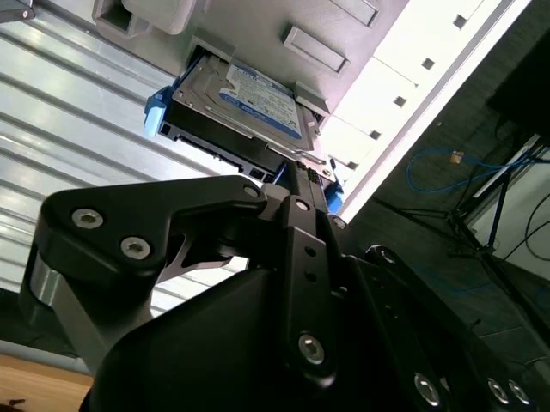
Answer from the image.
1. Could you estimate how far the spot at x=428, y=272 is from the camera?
~61.6 inches
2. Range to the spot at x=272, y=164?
~7.5 inches
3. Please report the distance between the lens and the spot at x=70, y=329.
~2.8 inches
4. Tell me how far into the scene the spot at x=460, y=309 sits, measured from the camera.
~67.1 inches
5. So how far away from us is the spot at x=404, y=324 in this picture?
~3.2 inches
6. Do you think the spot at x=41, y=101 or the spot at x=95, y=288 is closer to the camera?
The spot at x=95, y=288
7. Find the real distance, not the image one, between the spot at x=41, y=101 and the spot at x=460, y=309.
~75.3 inches
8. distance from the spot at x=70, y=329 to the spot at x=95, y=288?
~0.4 inches
